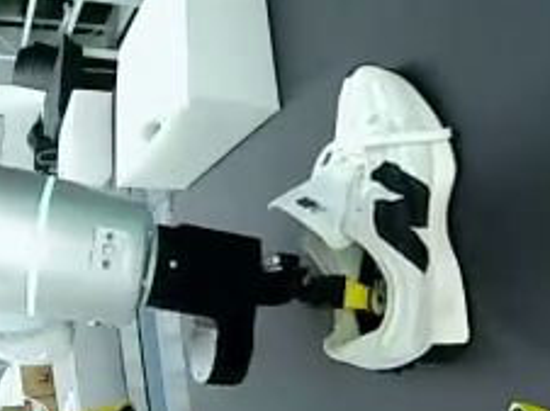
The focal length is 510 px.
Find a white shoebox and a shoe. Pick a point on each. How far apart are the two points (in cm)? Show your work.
White shoebox: pixel (198, 66), depth: about 63.2 cm
Shoe: pixel (371, 205), depth: about 42.3 cm
Difference in the image plane: about 27.9 cm
Depth difference = 63.2 - 42.3 = 20.9 cm
Distance = sqrt(difference in the image plane^2 + depth difference^2) = sqrt(27.9^2 + 20.9^2) = 34.9 cm
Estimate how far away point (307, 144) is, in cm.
64.8
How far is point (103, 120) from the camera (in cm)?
163.4
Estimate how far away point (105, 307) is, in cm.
31.6
